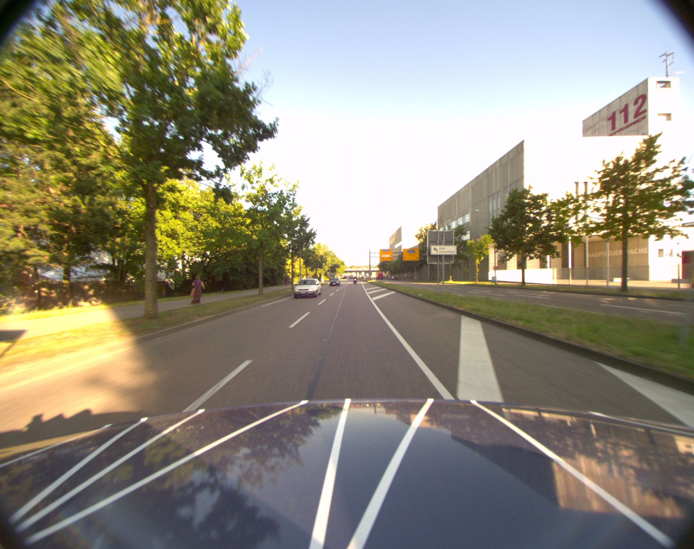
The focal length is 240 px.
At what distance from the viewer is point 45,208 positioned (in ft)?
41.7

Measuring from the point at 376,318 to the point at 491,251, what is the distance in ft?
116

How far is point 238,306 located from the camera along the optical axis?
12895 mm

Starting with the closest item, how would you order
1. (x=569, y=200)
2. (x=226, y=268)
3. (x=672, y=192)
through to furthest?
(x=672, y=192) < (x=569, y=200) < (x=226, y=268)

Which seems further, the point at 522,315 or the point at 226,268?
the point at 226,268

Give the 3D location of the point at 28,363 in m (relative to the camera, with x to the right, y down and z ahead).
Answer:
(-6.02, 1.62, 4.59)

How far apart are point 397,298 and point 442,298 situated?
3.40m

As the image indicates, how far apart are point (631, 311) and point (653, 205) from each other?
9.15 meters

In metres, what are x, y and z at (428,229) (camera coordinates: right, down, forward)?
(18.42, -10.99, 55.72)

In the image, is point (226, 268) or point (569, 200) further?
point (226, 268)

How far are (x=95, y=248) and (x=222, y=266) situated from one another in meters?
8.82

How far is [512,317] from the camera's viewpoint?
7.50 m

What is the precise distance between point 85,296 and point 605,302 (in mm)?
33148

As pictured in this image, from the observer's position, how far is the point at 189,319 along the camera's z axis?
9.02 meters

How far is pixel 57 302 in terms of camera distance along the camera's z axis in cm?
1568

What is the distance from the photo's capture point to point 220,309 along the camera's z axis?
11831 mm

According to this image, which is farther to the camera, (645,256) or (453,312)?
(645,256)

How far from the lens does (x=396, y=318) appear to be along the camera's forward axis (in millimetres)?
9227

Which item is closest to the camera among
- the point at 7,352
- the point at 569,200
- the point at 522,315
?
the point at 7,352

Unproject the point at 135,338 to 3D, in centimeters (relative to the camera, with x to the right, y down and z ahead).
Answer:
(-547, 157, 626)

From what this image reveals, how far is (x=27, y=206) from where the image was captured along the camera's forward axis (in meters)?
12.8

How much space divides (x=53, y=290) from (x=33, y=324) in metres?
10.9

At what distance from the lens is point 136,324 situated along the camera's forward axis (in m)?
8.18
